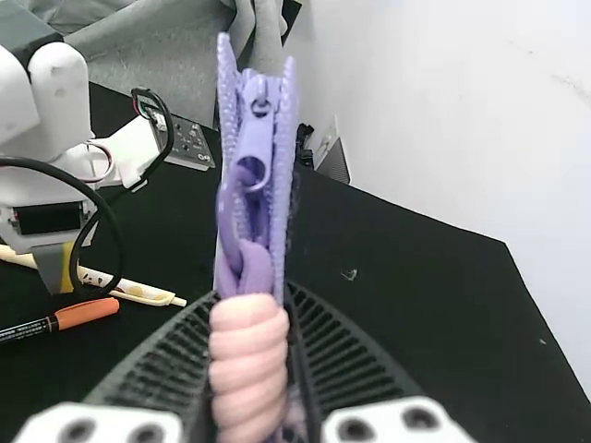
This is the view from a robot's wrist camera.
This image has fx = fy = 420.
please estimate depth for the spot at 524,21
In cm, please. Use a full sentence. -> The depth of the spot at 524,21 is 75cm.
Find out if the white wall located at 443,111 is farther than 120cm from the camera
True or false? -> False
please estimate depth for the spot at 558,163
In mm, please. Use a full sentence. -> Measured from the camera, the spot at 558,163 is 625mm away.
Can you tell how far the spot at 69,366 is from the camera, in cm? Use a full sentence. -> The distance from the camera to the spot at 69,366 is 27cm.
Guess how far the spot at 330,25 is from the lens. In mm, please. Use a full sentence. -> In camera coordinates, the spot at 330,25 has a depth of 1648mm.
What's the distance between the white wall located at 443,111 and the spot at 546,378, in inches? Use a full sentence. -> The Euclidean distance from the white wall located at 443,111 to the spot at 546,378 measures 24in.
